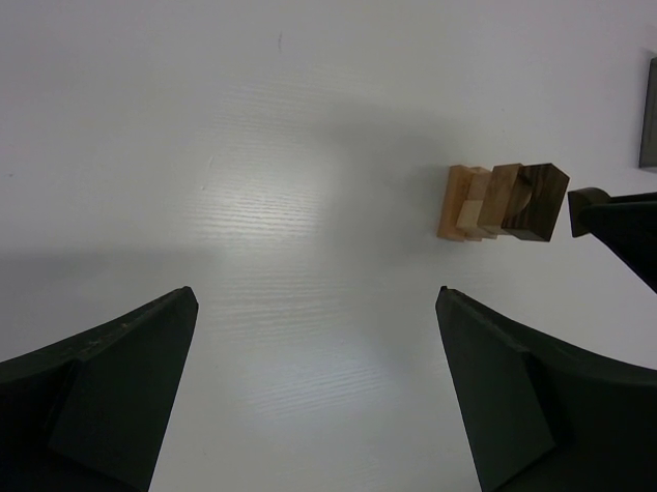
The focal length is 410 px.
Prompt: closer one? the surface at (x=629, y=381) / the surface at (x=264, y=198)
(A) the surface at (x=264, y=198)
(B) the surface at (x=629, y=381)
Response: B

Prompt: closer one? the surface at (x=95, y=247) / the surface at (x=331, y=331)
(A) the surface at (x=331, y=331)
(B) the surface at (x=95, y=247)
Response: B

Prompt: closer one? the surface at (x=514, y=124) / the surface at (x=60, y=209)
(A) the surface at (x=514, y=124)
(B) the surface at (x=60, y=209)
Response: B

Prompt: What's the depth of the surface at (x=5, y=143) in this frame?
(A) 914 millimeters
(B) 481 millimeters
(C) 253 millimeters
Response: C

Prompt: Quick check: how far is the surface at (x=95, y=247) from the surface at (x=60, y=209)?
(A) 49 millimeters
(B) 32 millimeters
Response: B

Prompt: Give the 3D distance separating the surface at (x=331, y=331) and the surface at (x=5, y=143).
(A) 138 millimeters
(B) 193 millimeters
(C) 272 millimeters
Response: C

